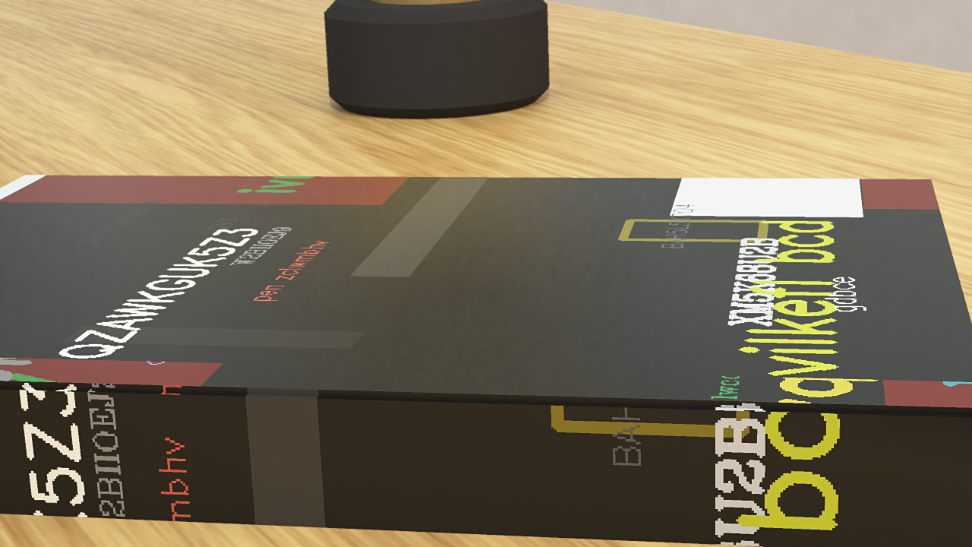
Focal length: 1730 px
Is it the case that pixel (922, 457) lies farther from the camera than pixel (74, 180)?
No.

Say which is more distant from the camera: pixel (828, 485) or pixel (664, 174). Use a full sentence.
Seen from the camera, of pixel (828, 485) and pixel (664, 174) the further one is pixel (664, 174).

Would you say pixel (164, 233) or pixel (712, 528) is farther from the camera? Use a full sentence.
Between pixel (164, 233) and pixel (712, 528), the object deeper in the scene is pixel (164, 233).

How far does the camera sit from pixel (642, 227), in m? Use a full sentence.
The distance between the lens and pixel (642, 227) is 0.327 m.

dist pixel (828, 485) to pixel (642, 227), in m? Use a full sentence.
The actual distance between pixel (828, 485) and pixel (642, 227) is close to 0.101 m.

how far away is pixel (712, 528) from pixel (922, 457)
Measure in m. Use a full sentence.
The vector from pixel (922, 457) to pixel (712, 528) has a length of 0.030 m.

